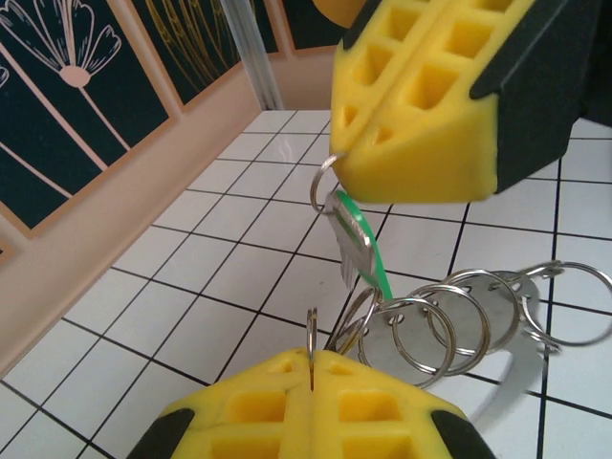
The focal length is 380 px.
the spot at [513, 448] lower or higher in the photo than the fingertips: lower
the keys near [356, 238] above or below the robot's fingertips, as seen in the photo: above
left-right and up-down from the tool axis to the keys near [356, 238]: right 1.3 centimeters and up 2.4 centimeters
